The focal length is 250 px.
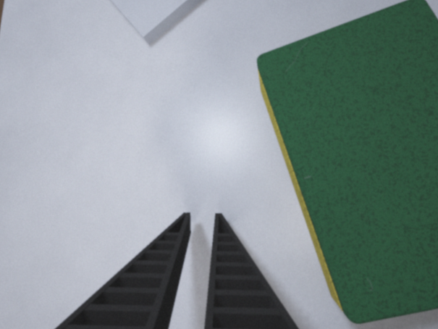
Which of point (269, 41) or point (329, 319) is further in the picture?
point (269, 41)

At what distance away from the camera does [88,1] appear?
0.615 feet

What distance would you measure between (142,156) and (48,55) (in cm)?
11.6

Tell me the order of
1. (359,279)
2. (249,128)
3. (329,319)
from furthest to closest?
(249,128)
(329,319)
(359,279)

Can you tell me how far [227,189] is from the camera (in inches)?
5.07

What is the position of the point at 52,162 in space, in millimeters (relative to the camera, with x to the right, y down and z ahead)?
(-105, -2, 159)

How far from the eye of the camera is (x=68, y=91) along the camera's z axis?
17.0 centimetres

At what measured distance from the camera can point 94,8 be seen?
0.18 metres

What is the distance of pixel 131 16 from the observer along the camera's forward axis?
0.536ft

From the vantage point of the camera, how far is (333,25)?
137 mm

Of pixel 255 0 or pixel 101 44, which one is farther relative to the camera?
pixel 101 44

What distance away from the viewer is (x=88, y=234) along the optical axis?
141 mm

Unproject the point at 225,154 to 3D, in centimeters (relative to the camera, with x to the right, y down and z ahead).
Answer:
(0.3, -0.5, 13.4)

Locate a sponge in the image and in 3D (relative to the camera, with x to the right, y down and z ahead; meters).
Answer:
(371,155), at (0.056, -0.003, 0.091)

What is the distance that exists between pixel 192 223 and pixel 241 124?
0.06 metres

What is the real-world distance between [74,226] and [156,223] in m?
0.05

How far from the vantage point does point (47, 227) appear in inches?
5.83

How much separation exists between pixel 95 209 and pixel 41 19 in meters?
0.16
